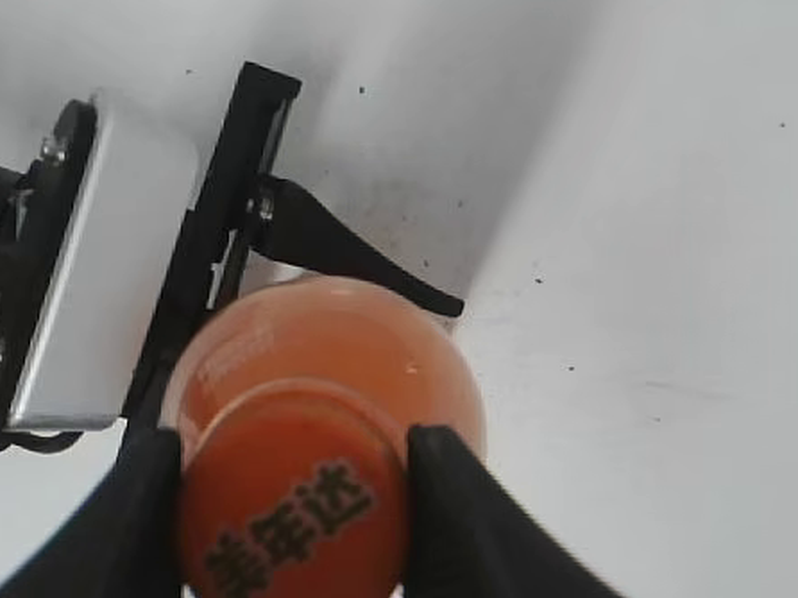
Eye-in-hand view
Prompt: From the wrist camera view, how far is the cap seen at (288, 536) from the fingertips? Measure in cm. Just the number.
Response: 1.5

